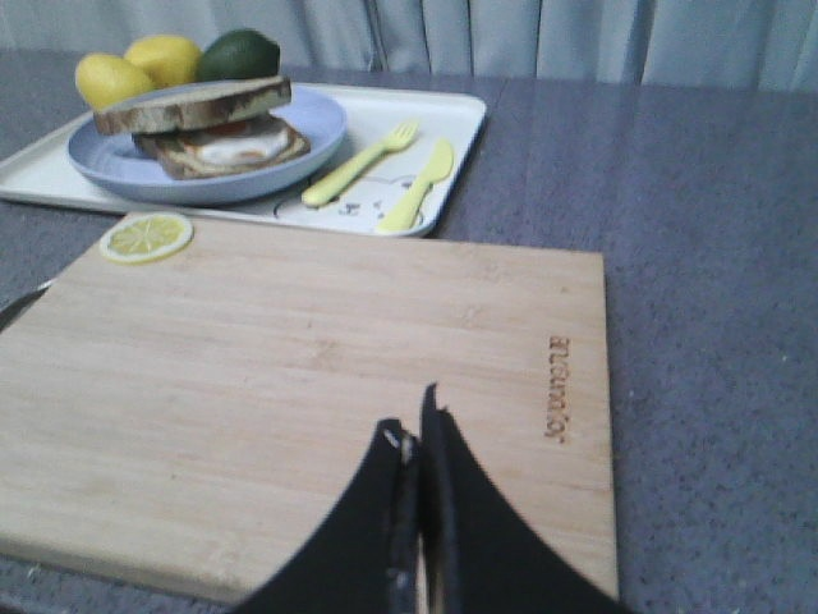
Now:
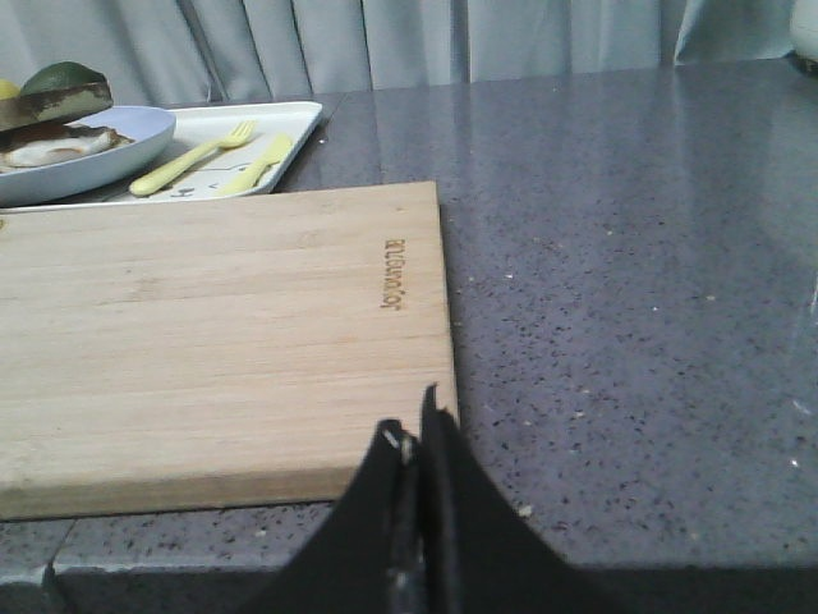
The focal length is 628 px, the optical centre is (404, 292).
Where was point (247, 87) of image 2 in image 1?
[408, 59]
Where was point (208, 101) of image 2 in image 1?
[369, 70]
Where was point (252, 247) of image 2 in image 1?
[420, 317]
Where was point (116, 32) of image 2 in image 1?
out of view
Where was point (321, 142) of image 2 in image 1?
[481, 154]
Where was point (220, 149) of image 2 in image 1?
[384, 152]
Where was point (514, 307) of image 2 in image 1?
[675, 446]
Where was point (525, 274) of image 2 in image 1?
[689, 399]
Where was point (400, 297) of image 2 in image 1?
[564, 425]
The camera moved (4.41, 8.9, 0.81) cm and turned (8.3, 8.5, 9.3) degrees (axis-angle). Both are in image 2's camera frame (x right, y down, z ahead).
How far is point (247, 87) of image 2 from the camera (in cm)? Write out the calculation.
Same point in image 1: (408, 59)
Lens distortion: small
Corrected for the turn = (408, 59) rotated by (-8.3, -8.5, -9.3) degrees = (287, 165)
Parallax in y = 165 - 87 = 78 px
Pixels from centre = 165 - 292 = -127 px
Depth = (focal length * move down - pixels from centre * move ahead) / parallax = (628 * 8.9 - (-127) * 0.81) / 78 = (5589.2 - (-102.87)) / 78 = 5692.07 / 78 = 73.0 cm
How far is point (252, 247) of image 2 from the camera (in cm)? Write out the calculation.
Same point in image 1: (420, 317)
Lens distortion: small
Corrected for the turn = (420, 317) rotated by (-8.3, -8.5, -9.3) degrees = (338, 414)
Parallax in y = 414 - 247 = 167 px
Pixels from centre = 414 - 292 = 122 px
Depth = (focal length * move down - pixels from centre * move ahead) / parallax = (628 * 8.9 - 122 * 0.81) / 167 = (5589.2 - 98.82) / 167 = 5490.38 / 167 = 32.9 cm
